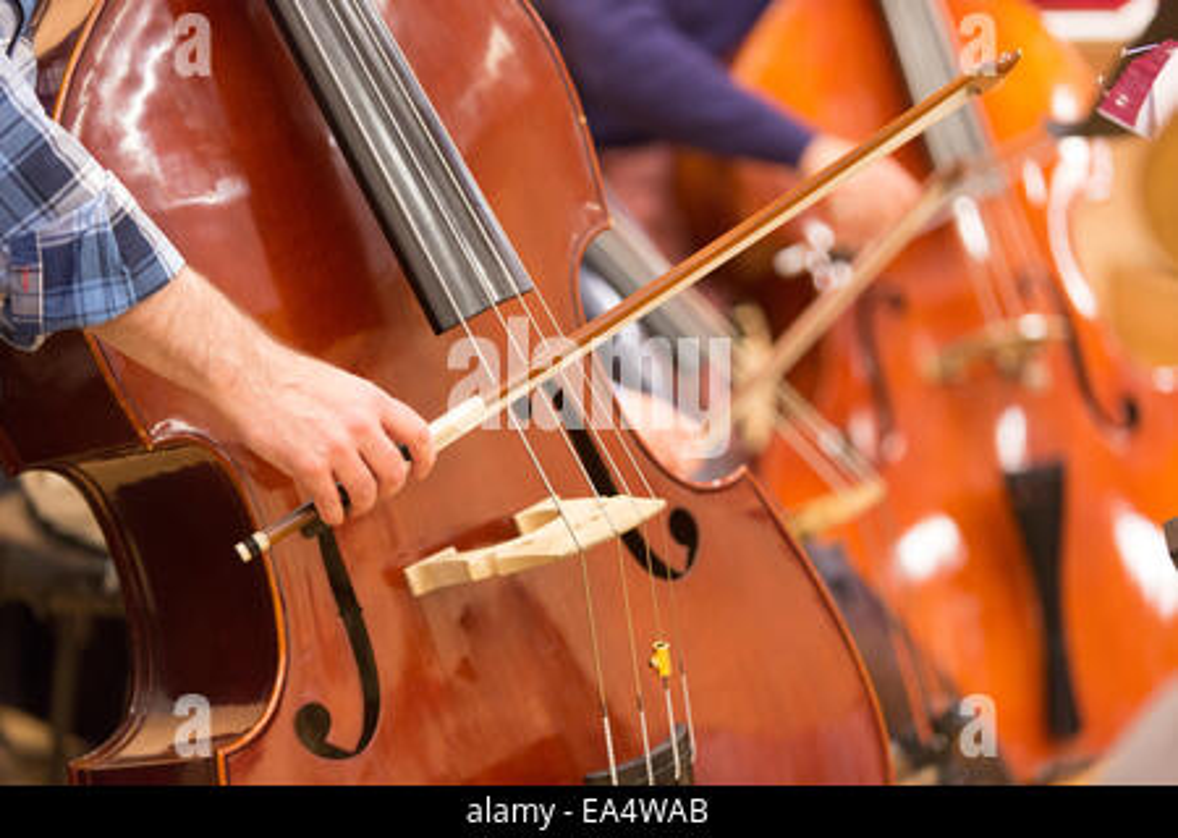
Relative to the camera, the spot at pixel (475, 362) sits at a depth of 142cm.
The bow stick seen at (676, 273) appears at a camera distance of 144cm.
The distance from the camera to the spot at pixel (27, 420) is 138cm.
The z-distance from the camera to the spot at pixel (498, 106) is 153cm.
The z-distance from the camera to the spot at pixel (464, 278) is 141cm.
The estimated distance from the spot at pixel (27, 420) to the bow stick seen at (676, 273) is 45cm.
